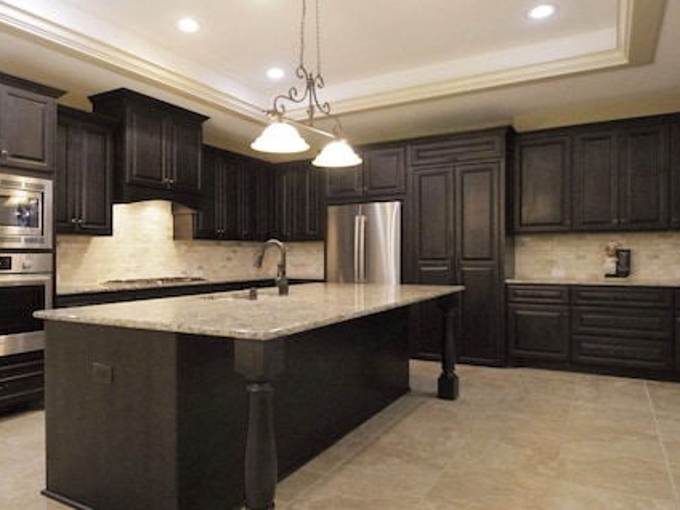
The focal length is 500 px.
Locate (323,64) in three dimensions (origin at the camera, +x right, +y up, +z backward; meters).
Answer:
(-0.16, 1.72, -4.54)

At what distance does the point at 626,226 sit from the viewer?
474cm

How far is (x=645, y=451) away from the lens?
2.82 meters

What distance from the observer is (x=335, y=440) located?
2.96 m

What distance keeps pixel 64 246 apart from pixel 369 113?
10.3 feet

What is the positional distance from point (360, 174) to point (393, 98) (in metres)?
1.09

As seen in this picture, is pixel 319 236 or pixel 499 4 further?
pixel 319 236

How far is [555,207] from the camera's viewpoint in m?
5.04

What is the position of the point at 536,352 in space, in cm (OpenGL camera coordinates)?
(190, -94, -486)

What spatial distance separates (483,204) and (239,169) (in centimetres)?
285

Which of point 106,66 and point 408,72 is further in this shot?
point 408,72

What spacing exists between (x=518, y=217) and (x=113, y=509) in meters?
4.47

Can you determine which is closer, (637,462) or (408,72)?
(637,462)

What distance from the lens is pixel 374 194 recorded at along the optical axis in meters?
5.60

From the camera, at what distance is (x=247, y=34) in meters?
3.89

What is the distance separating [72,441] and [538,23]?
3994mm

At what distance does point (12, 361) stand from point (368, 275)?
3.38 metres

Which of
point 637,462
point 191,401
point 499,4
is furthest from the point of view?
point 499,4

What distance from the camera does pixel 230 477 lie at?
6.97ft

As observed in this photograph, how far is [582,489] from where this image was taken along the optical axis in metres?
2.35

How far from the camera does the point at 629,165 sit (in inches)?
186

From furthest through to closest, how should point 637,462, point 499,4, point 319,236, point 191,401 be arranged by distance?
point 319,236 → point 499,4 → point 637,462 → point 191,401

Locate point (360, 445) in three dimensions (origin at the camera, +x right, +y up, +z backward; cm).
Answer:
(12, -112, -291)
